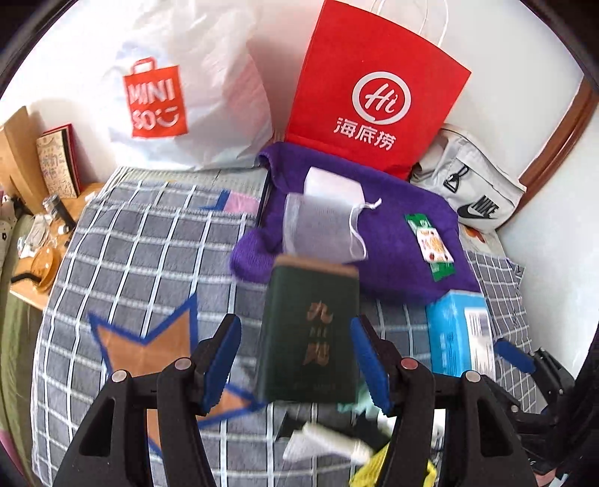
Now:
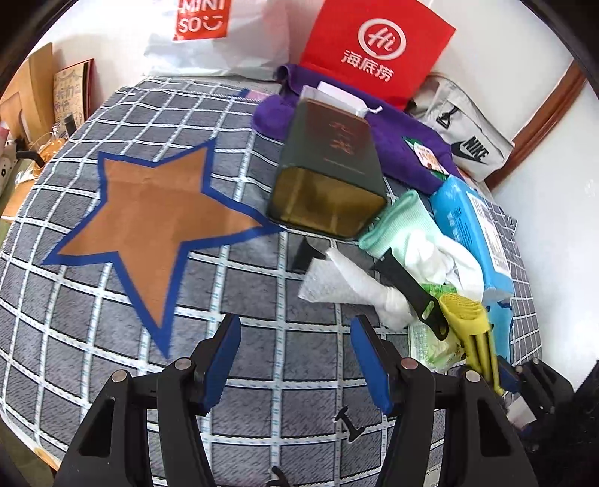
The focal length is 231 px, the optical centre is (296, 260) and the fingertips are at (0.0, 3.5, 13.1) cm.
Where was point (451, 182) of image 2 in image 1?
[449, 302]
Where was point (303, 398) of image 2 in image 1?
out of view
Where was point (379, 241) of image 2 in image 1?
[356, 403]
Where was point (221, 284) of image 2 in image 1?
[225, 453]
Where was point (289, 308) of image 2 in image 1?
[276, 464]
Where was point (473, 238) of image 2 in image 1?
[458, 370]
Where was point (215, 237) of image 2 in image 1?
[213, 416]
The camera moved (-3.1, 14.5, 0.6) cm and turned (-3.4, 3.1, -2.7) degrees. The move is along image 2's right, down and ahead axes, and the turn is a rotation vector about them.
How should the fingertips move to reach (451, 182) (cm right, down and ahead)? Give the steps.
Match in image 1: (449, 302)
Lens distortion: too large to triangulate
Estimated depth ≈ 23.8 cm
Right of the camera ≈ 20.2 cm
Down from the camera ≈ -10.1 cm
Offset = (right, down, depth) − fingertips = (20.2, -10.1, 23.8) − (0.0, 3.5, 13.1) = (20.2, -13.6, 10.7) cm
Between the fingers? no
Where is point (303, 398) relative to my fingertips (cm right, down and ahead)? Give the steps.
Match in image 1: out of view, so can't triangulate
Estimated depth ≈ 13.0 cm
Right of the camera ≈ 0.5 cm
Down from the camera ≈ 8.9 cm
Offset = (right, down, depth) − fingertips = (0.5, 8.9, 13.0) − (0.0, 3.5, 13.1) = (0.5, 5.4, -0.1) cm
Between the fingers? no
